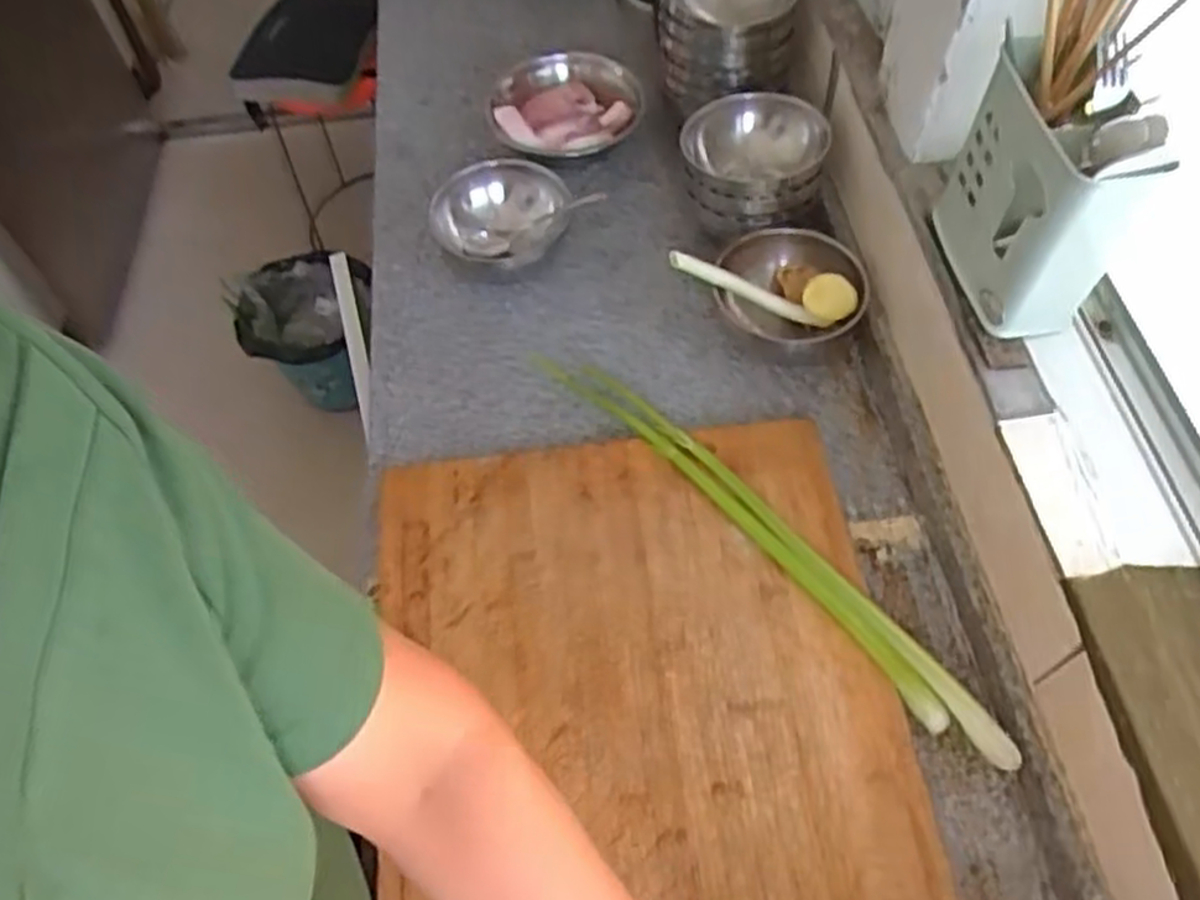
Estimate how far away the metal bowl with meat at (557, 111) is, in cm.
103.8
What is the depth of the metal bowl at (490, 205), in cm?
92.7
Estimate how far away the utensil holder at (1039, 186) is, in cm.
63.9
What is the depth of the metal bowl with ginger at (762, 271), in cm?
85.8
